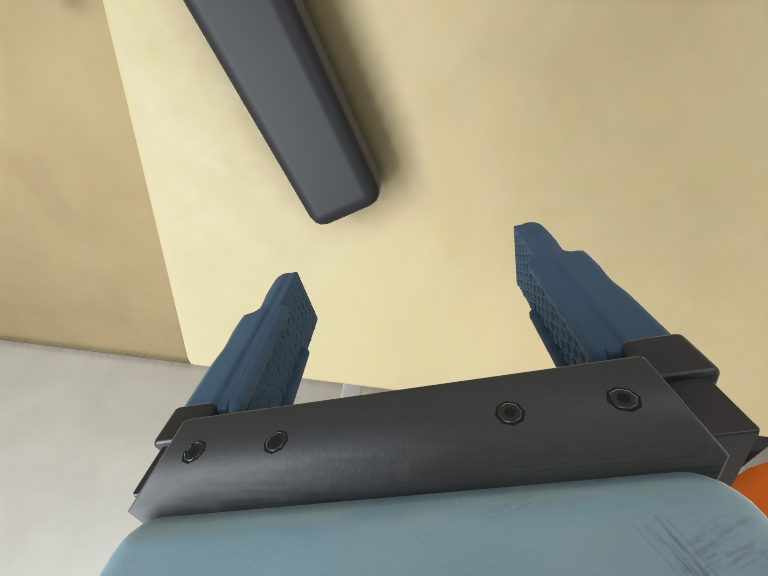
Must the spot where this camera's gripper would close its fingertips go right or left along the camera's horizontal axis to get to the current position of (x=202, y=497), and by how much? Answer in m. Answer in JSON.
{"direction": "left", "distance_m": 0.041}

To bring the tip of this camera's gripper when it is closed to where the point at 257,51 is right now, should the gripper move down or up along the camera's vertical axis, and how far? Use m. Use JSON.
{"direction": "up", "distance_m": 0.137}

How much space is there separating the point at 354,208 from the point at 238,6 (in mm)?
132

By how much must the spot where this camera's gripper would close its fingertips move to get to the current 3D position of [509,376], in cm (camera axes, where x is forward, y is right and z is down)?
(-8.9, 1.4, 2.2)

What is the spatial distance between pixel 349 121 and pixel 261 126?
0.193ft

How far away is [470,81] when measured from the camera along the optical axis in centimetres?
24.9

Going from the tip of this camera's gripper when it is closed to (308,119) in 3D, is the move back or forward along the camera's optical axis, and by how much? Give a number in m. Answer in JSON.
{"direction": "forward", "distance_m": 0.069}

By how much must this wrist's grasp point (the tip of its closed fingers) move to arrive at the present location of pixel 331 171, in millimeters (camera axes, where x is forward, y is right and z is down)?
(86, -47, -77)

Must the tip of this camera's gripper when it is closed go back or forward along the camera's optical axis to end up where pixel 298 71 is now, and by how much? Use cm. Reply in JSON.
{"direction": "forward", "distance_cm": 5.5}

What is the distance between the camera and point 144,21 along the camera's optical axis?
238 millimetres

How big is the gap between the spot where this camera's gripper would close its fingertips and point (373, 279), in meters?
0.191

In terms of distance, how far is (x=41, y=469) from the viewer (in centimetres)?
102.1

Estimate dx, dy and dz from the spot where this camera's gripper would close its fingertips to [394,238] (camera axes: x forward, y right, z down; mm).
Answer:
(165, 0, -41)

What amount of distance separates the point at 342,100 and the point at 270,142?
0.188 ft

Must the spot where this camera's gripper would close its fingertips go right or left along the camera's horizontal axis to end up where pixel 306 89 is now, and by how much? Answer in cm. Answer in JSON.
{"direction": "left", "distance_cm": 5.9}

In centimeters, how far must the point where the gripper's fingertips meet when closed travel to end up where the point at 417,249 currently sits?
17.5

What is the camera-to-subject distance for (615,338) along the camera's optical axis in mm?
78

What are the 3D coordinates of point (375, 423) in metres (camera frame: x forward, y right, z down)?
(0.062, -0.002, 0.025)

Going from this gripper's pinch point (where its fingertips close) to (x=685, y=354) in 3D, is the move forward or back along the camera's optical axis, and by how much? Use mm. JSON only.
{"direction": "back", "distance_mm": 85}

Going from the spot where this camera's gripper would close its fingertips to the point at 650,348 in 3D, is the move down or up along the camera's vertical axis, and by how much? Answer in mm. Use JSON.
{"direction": "down", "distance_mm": 18}
